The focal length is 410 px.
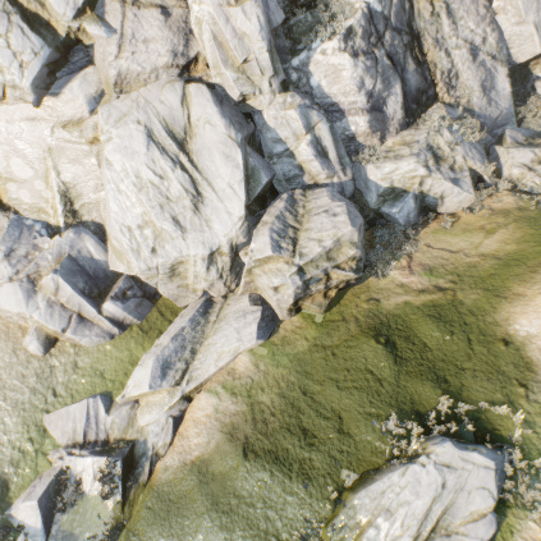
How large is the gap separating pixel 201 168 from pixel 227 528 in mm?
9201

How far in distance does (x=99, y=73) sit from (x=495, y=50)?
537 inches

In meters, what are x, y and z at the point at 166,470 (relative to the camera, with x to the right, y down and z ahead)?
(-2.68, 5.06, 10.95)

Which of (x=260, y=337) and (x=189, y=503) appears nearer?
(x=189, y=503)

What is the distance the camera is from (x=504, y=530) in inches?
332

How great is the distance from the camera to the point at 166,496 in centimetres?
1051

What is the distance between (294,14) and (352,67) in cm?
258

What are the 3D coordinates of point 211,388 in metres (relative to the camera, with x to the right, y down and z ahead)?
(-1.67, 3.25, 11.81)

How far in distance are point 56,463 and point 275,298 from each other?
303 inches

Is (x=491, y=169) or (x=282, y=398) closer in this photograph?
(x=282, y=398)

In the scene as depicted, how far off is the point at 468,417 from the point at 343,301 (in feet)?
13.9

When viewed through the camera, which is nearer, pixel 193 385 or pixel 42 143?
pixel 193 385

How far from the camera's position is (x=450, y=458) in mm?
8941

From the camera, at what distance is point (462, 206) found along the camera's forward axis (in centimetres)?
1293

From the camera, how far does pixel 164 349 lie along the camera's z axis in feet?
40.1

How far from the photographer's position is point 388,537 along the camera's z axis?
8561 millimetres

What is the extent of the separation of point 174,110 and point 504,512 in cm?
1282

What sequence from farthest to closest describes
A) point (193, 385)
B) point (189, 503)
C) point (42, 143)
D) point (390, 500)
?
point (42, 143) > point (193, 385) > point (189, 503) > point (390, 500)

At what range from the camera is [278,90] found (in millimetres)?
12320

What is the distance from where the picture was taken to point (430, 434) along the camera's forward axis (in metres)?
9.53

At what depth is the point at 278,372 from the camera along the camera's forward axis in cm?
1151

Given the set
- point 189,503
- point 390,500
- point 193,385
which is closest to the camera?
point 390,500

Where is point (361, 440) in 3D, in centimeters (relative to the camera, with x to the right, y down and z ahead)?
(205, 383, 984)
